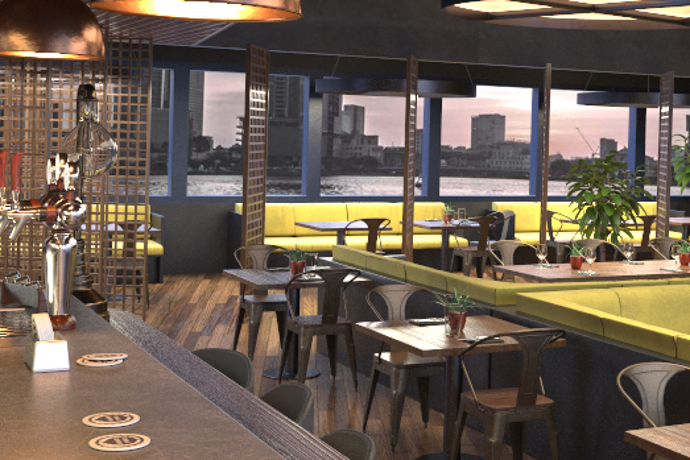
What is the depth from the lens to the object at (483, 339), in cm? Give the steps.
Opposite edges: (458, 340), (501, 336)
Physical size parallel to the image plane ≈ 23.5 cm
Size in pixels = sqrt((501 - 458)^2 + (340 - 336)^2) = 43 px
Focal length ≈ 1170 px
Distance = focal length * physical size / size in pixels = 1170 * 23.5 / 43 = 639.4 cm
